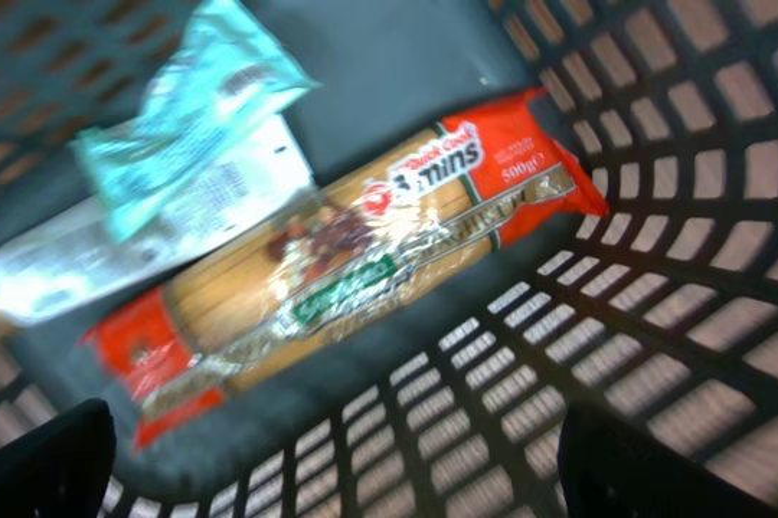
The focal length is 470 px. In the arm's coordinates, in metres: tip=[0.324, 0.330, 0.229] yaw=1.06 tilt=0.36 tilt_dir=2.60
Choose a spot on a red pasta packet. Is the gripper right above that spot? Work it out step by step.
Red pasta packet: pixel (342, 274)
Spot straight below the gripper: (322, 292)
Offset right in the image ~ 0.011 m
Offset up in the image ~ 0.011 m
Image right, in the arm's axes = (cos(yaw), sin(yaw)) = (cos(1.06), sin(1.06)) = (0.489, 0.872)
Image up, in the arm's axes = (-sin(yaw), cos(yaw)) = (-0.872, 0.489)
Move = offset right * image right + offset up * image up = 0.011 * (0.489, 0.872) + 0.011 * (-0.872, 0.489) = (-0.004, 0.015) m
Goal = tip + move = (0.324, 0.330) + (-0.004, 0.015) = (0.320, 0.345) m
Distance to move = sqrt((-0.004)**2 + 0.015**2) = 0.016 m
Lined up (within 0.02 m)? 0.016 < 0.02, so yes
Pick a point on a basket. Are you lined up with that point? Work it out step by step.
Basket: pixel (673, 331)
Spot straight below the gripper: (322, 292)
Offset right in the image ~ 0.132 m
Offset up in the image ~ 0.002 m
Image right, in the arm's axes = (cos(yaw), sin(yaw)) = (cos(1.06), sin(1.06)) = (0.489, 0.872)
Image up, in the arm's axes = (-sin(yaw), cos(yaw)) = (-0.872, 0.489)
Move = offset right * image right + offset up * image up = 0.132 * (0.489, 0.872) + 0.002 * (-0.872, 0.489) = (0.063, 0.116) m
Goal = tip + move = (0.324, 0.330) + (0.063, 0.116) = (0.387, 0.446) m
Distance to move = sqrt(0.063**2 + 0.116**2) = 0.132 m
Lined up (within 0.02 m)? 0.132 >= 0.02, so no
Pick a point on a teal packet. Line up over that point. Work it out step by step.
Teal packet: pixel (198, 123)
Spot straight below the gripper: (322, 292)
Offset right in the image ~ -0.065 m
Offset up in the image ~ 0.090 m
Image right, in the arm's axes = (cos(yaw), sin(yaw)) = (cos(1.06), sin(1.06)) = (0.489, 0.872)
Image up, in the arm's axes = (-sin(yaw), cos(yaw)) = (-0.872, 0.489)
Move = offset right * image right + offset up * image up = -0.065 * (0.489, 0.872) + 0.090 * (-0.872, 0.489) = (-0.110, -0.013) m
Goal = tip + move = (0.324, 0.330) + (-0.110, -0.013) = (0.214, 0.317) m
Distance to move = sqrt((-0.110)**2 + (-0.013)**2) = 0.111 m
Already lined up (within 0.02 m)? 0.111 >= 0.02, so no
